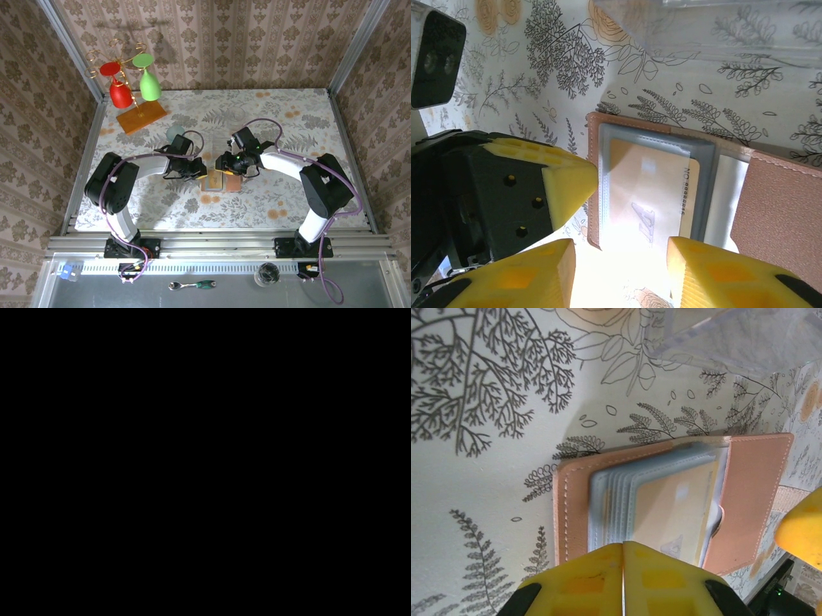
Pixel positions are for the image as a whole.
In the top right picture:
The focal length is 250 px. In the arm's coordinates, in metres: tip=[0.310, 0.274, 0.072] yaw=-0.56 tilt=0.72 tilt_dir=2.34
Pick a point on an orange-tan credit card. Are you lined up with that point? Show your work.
Orange-tan credit card: at (648, 192)
Spot straight below the gripper: (678, 205)
Offset right in the picture ≈ -0.018 m
Offset up in the picture ≈ 0.002 m
Picture right, in the arm's axes = (cos(yaw), sin(yaw)) = (cos(-0.56), sin(-0.56)) = (0.847, -0.531)
Picture up, in the arm's axes = (-sin(yaw), cos(yaw)) = (0.531, 0.847)
Move = offset right × picture right + offset up × picture up = -0.018 × (0.847, -0.531) + 0.002 × (0.531, 0.847) = (-0.014, 0.011) m
Goal = tip + move = (0.310, 0.274) + (-0.014, 0.011) = (0.296, 0.285) m
Distance to move = √((-0.014)² + 0.011²) = 0.018 m
Lined up (within 0.02 m)? 0.018 < 0.02, so yes
